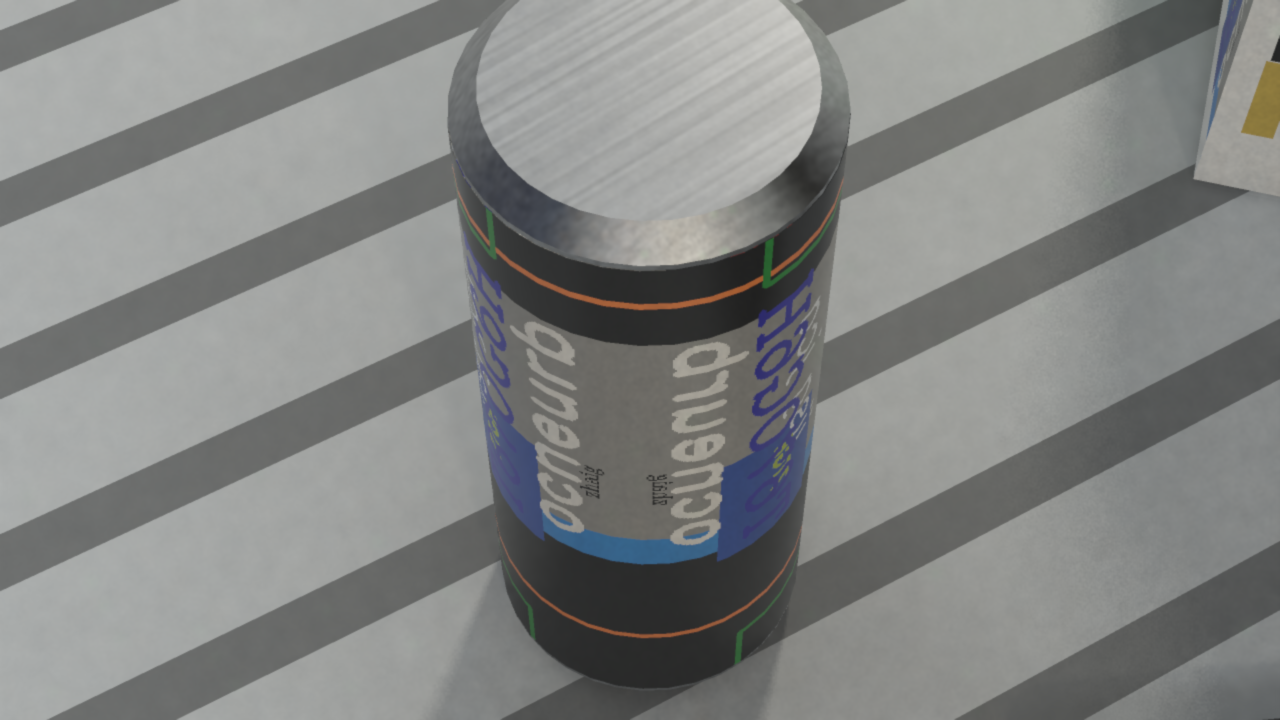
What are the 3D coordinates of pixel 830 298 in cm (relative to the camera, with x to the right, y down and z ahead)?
(3.7, -1.2, 42.7)

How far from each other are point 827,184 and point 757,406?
0.137ft

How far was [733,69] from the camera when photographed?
28.4 centimetres

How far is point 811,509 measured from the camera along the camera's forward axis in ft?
1.316

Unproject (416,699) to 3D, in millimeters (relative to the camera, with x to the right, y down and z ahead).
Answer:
(-39, 59, 381)

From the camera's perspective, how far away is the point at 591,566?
342mm

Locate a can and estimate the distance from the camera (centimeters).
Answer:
(649, 315), 28.1 centimeters

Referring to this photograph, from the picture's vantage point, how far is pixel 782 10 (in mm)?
289

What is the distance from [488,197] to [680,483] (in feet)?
0.202

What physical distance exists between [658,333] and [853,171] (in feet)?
0.555

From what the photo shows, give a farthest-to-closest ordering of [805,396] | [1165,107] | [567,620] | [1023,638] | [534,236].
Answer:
[1165,107] → [1023,638] → [567,620] → [805,396] → [534,236]

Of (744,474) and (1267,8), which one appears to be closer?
(744,474)

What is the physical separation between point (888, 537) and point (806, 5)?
131 millimetres

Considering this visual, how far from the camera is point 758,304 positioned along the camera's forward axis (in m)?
0.286

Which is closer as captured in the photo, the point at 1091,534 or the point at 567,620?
the point at 567,620

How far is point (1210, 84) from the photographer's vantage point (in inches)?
17.78

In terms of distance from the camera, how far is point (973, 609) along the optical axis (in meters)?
0.390

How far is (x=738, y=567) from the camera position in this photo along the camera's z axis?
34.8cm
